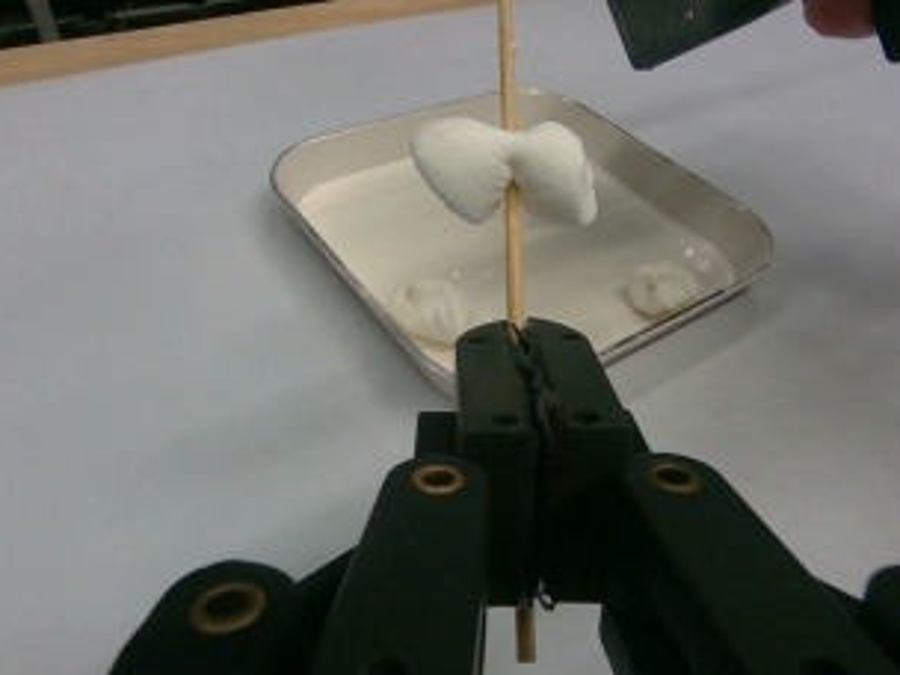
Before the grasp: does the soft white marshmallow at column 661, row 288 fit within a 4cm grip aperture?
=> Yes
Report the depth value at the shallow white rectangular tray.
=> 24.9cm
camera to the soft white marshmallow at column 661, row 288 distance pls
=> 21.4cm
